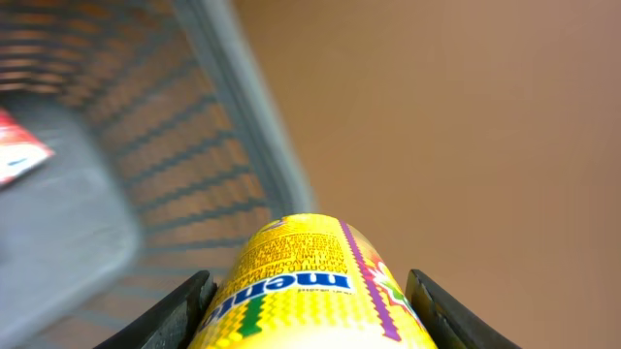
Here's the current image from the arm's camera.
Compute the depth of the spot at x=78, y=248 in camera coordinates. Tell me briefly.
Roughly 13.4 in from the viewpoint.

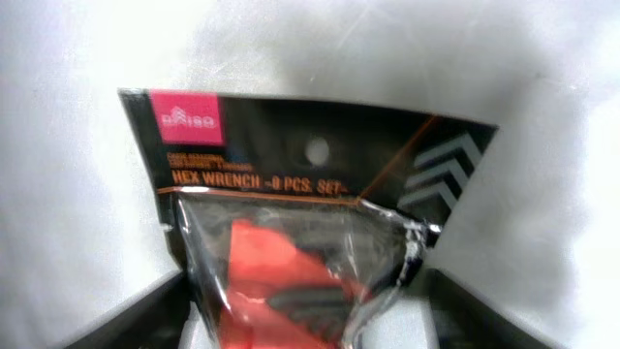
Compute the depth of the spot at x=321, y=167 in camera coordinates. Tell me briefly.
Roughly 3.1 in from the viewpoint.

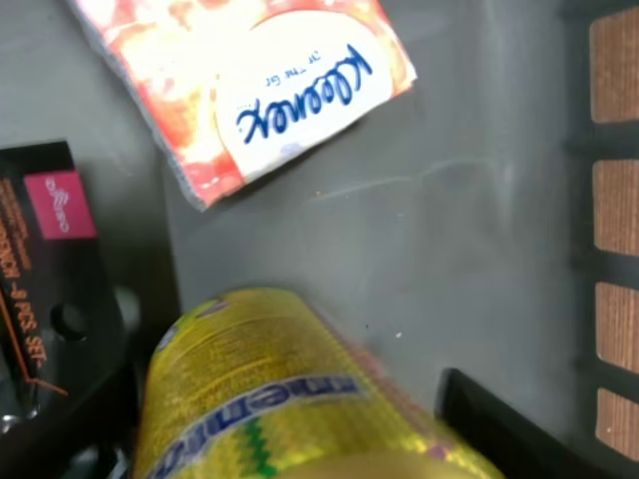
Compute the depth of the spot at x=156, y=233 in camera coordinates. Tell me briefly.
Roughly 4.3 in from the viewpoint.

